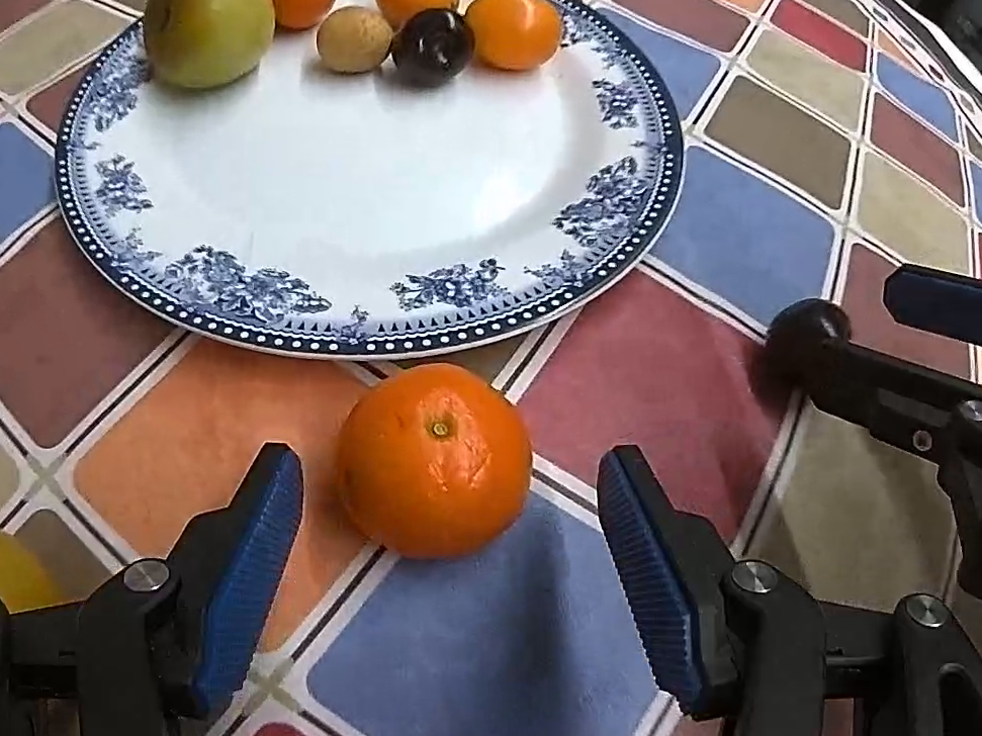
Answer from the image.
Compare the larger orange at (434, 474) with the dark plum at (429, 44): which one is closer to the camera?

The larger orange

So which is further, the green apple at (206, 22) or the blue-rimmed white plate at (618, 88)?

The blue-rimmed white plate

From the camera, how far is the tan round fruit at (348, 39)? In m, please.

0.204 m

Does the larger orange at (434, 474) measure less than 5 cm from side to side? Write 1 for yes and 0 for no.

1

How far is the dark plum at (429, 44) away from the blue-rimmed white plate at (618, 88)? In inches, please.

2.8 in

